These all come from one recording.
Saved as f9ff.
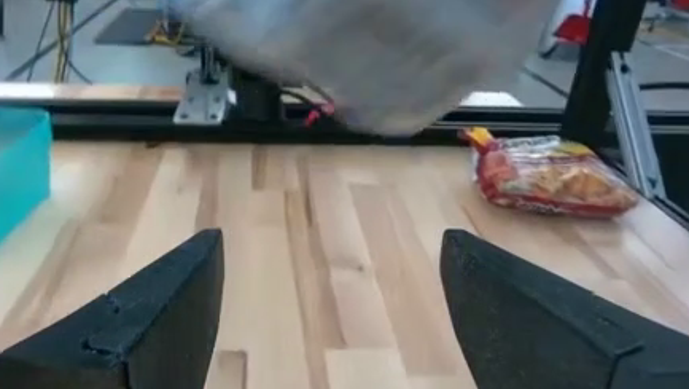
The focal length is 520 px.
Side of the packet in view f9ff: right.
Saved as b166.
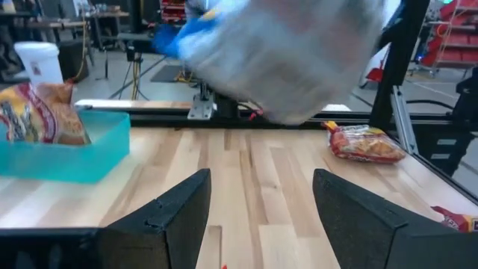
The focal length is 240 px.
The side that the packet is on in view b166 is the right.
